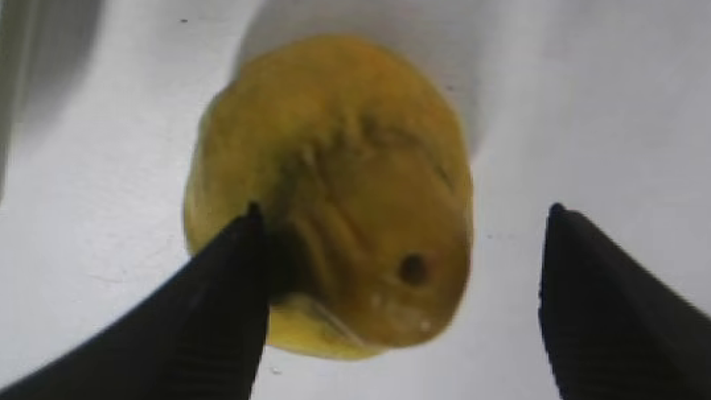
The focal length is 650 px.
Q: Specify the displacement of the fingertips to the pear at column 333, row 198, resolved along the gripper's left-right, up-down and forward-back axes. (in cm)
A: In the end effector's own frame, reaching the pear at column 333, row 198 takes a move of 1.3 cm to the left, 1.4 cm up and 0.3 cm back.
